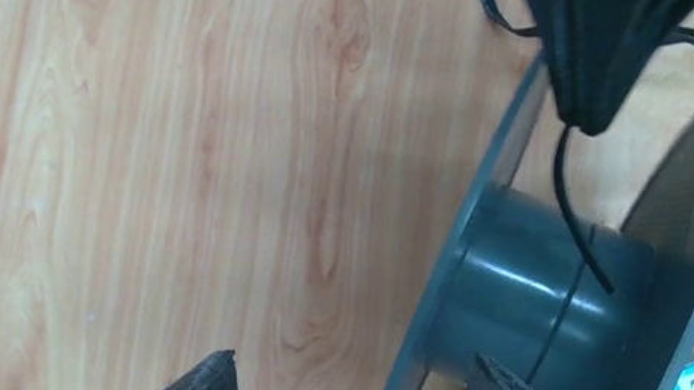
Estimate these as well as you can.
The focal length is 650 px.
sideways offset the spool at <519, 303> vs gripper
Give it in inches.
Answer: Maybe 2.2 in right.
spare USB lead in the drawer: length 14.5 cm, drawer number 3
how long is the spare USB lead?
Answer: The spare USB lead is 14.5 cm long.
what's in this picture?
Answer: A wrist or gripper camera view of a light wood-grain surface with a dark, glossy spool-like object on the right and a black tapered part with a thin black cable above it.
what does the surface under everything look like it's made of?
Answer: It looks like wood or a wood-grain laminate.
